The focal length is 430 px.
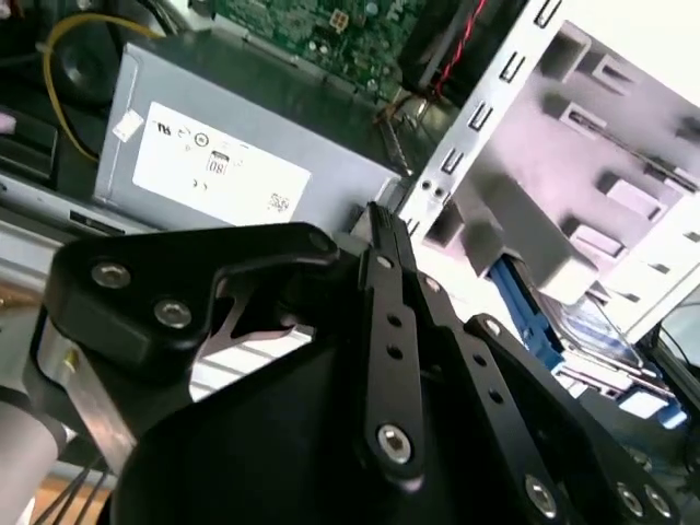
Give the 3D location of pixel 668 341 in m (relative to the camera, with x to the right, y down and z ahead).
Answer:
(1.022, 0.261, 1.367)

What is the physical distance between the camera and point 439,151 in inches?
7.54

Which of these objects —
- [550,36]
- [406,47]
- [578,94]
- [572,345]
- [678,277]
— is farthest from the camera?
[678,277]

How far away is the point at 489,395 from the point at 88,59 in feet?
1.194

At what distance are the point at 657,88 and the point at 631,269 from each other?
0.176m

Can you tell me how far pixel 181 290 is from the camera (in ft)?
0.261

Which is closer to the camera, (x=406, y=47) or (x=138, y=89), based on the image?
(x=138, y=89)

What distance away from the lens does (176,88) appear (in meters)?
0.189

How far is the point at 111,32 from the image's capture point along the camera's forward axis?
0.307 m

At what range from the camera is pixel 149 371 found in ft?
0.234

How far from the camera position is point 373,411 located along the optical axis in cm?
6.7

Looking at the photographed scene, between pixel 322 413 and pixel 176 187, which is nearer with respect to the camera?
pixel 322 413

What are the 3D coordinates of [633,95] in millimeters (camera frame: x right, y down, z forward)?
(222, -128, 333)

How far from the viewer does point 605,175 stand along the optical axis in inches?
14.42

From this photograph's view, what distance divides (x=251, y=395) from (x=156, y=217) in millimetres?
175

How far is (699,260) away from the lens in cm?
42.1

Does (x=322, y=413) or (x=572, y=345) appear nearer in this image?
(x=322, y=413)

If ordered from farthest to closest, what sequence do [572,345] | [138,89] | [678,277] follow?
[678,277] > [572,345] > [138,89]

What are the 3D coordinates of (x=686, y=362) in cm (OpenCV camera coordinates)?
(112.0, 34.0, 142.1)

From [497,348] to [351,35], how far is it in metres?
0.266

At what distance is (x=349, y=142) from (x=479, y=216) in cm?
21.1

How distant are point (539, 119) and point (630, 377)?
0.203 meters

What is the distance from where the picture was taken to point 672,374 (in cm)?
112.7
